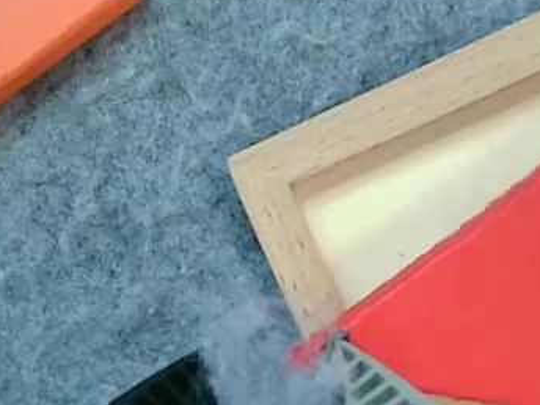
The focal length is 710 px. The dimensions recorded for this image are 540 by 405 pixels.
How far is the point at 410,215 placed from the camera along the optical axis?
13.7 cm

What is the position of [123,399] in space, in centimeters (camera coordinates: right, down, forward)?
(-2.3, 3.1, 10.8)

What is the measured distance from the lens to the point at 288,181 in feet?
0.43

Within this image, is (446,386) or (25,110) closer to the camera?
(446,386)

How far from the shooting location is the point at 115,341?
0.14m

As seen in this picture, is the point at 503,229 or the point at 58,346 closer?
the point at 503,229

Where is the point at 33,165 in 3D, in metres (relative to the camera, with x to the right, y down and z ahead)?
(-0.048, -0.007, 0.143)

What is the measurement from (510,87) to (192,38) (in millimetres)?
60

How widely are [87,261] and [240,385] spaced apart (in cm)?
4.5

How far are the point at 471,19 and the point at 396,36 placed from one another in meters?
0.01

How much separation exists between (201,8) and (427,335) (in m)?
0.07

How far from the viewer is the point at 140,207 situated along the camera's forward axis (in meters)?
0.14

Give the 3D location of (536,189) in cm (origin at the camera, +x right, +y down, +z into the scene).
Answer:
(4.5, -0.2, 12.2)

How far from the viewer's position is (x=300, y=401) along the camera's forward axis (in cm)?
11.6

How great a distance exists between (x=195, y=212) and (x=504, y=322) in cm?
6.2

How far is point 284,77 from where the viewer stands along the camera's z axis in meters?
0.14

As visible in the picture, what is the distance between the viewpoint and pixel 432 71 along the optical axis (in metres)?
0.13

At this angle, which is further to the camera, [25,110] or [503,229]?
[25,110]

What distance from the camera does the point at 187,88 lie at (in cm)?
14.1

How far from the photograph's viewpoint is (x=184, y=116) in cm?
14.1
